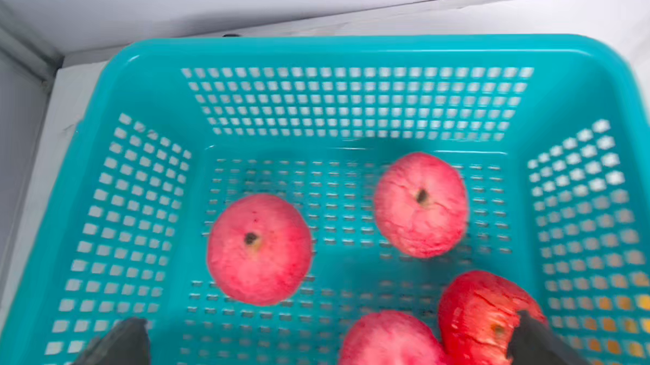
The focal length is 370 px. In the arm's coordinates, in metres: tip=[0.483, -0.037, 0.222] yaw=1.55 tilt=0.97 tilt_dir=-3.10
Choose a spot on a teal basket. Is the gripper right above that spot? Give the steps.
Teal basket: pixel (330, 53)
Where the gripper would land: (358, 341)
Error right in the picture ≈ -0.011 m
Error up in the picture ≈ 0.163 m
Picture right, in the arm's axes = (cos(yaw), sin(yaw)) = (cos(1.55), sin(1.55)) = (0.021, 1.000)
Picture up, in the arm's axes = (-sin(yaw), cos(yaw)) = (-1.000, 0.021)
Move = error right * picture right + error up * picture up = -0.011 * (0.021, 1.000) + 0.163 * (-1.000, 0.021) = (-0.163, -0.008) m
Goal = tip + move = (0.483, -0.037) + (-0.163, -0.008) = (0.320, -0.045) m
Length of the move = sqrt((-0.163)^2 + (-0.008)^2) = 0.163 m
Lined up (within 0.02 m)? 0.163 >= 0.02, so no
